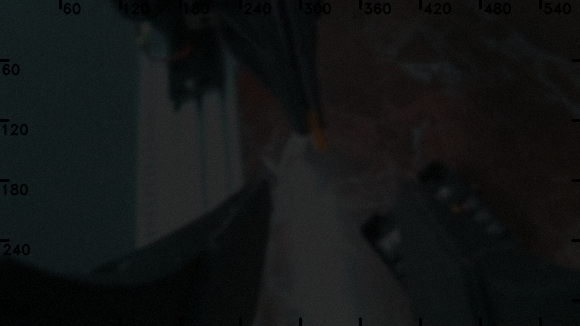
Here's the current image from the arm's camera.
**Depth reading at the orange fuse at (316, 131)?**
roughly 0.208 m

